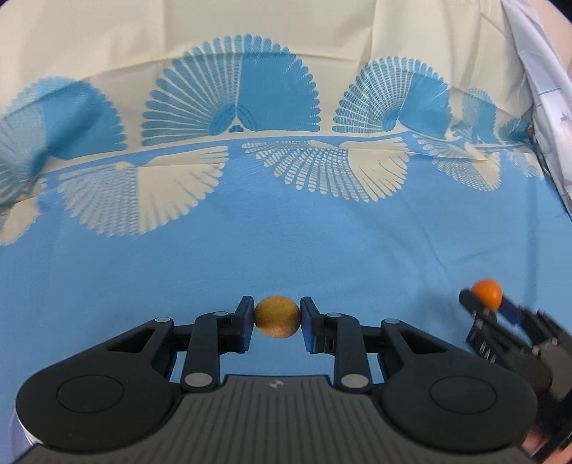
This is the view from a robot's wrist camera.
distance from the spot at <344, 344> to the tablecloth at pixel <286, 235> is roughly eight inches
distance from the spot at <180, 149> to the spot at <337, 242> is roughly ten inches
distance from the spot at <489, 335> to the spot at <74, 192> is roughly nineteen inches
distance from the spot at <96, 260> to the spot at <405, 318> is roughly thirteen inches
